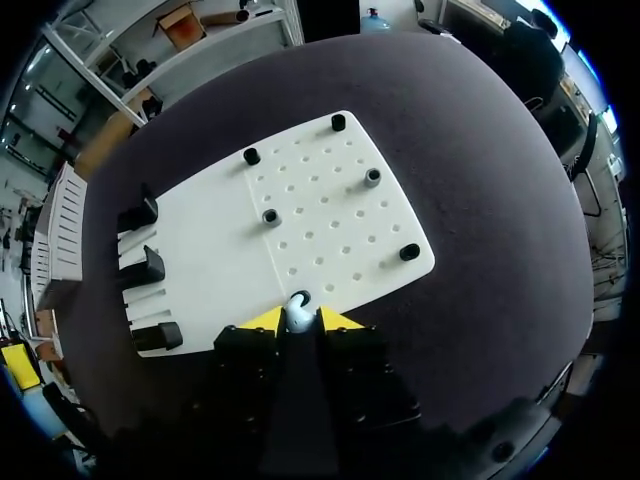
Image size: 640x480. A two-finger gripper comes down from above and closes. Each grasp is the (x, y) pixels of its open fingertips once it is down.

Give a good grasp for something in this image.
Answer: [[186, 363], [187, 302]]

